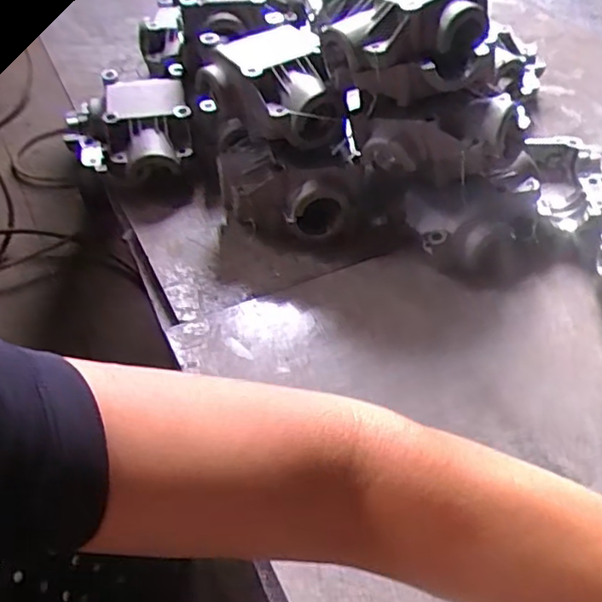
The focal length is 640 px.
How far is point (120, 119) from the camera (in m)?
0.671
